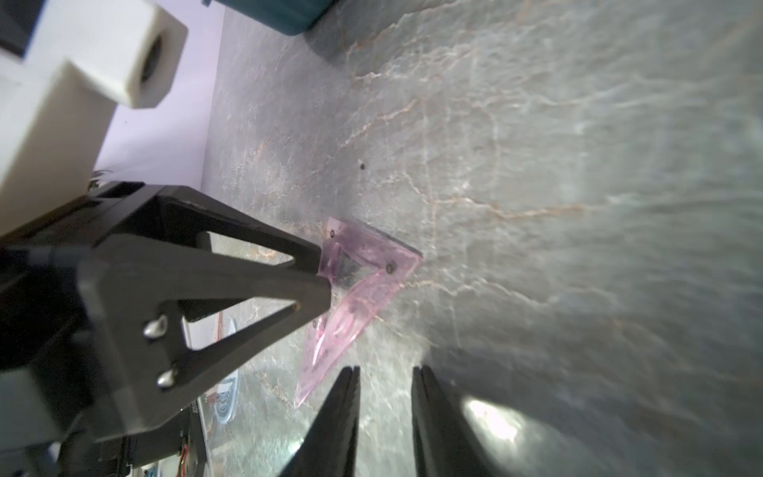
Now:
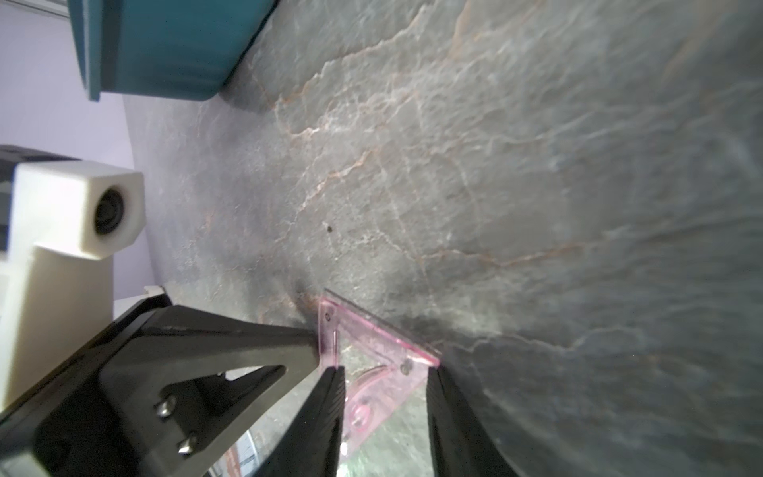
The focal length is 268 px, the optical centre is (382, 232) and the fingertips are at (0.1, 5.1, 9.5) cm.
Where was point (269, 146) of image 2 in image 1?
[332, 86]
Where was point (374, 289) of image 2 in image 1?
[384, 226]
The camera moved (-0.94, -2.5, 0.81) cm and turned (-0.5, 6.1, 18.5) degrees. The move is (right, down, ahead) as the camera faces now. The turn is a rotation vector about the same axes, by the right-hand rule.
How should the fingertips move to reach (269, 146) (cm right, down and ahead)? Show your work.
Match in image 1: (332, 86)
Lens distortion: small, but non-square pixels can throw off triangulation
Depth by eye ≈ 15.8 cm
Right of the camera ≈ -6.7 cm
Down from the camera ≈ -4.7 cm
Offset = (right, down, depth) − fingertips = (-6.7, -4.7, 15.8) − (0.1, 5.1, 9.5) = (-6.8, -9.8, 6.3) cm
Between the fingers? no
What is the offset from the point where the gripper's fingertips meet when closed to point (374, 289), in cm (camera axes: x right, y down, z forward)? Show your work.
Match in image 1: (384, 226)
Lens distortion: small
Without the rotation = (384, 226) rotated by (0.5, -6.1, -18.5) degrees = (353, 228)
Parallax in y = 228 − 289 = -61 px
Pixels from centre = 228 − 232 = -4 px
Depth = (focal length × move down − pixels from centre × move ahead) ÷ parallax = (268 × (-2.5) − (-4) × 0.81) ÷ (-61) = (-670 − (-3.24)) ÷ (-61) = -666.76 ÷ (-61) = 10.9 cm
Right of the camera = (x − centre x) × depth ÷ focal length = (374 − 382) × 10.9 ÷ 268 = -0.3 cm
Down from the camera = (y − centre y) × depth ÷ focal length = (289 − 232) × 10.9 ÷ 268 = 2.3 cm
Offset = (right, down, depth) − fingertips = (-0.3, 2.3, 10.9) − (0.1, 5.1, 9.5) = (-0.4, -2.8, 1.4) cm
Between the fingers? no
